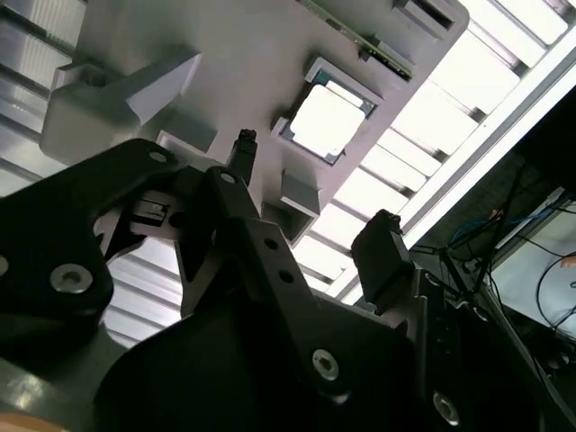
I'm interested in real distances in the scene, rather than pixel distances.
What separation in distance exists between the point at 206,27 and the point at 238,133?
0.075 meters

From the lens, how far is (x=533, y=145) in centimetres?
111.1

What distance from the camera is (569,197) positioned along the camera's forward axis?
0.959 meters

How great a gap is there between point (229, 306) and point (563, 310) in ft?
5.751

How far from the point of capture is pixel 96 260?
0.219ft

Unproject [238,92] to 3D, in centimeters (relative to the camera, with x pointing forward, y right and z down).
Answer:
(25.7, -3.4, -8.8)

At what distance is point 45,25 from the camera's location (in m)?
0.243

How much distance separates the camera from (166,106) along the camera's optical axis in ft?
0.866

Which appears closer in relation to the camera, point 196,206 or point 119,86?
point 196,206

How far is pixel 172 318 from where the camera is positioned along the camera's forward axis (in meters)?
0.396

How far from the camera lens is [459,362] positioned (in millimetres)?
81

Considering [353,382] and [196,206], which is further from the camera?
[196,206]

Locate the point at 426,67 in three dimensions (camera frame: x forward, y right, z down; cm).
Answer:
(24.4, 9.6, -10.2)

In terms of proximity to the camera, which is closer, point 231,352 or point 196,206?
point 231,352

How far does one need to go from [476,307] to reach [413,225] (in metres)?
0.224

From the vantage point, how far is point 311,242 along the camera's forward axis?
1.108 ft

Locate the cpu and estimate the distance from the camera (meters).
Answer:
(326, 121), 0.253 meters

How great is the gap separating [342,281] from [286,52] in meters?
0.221
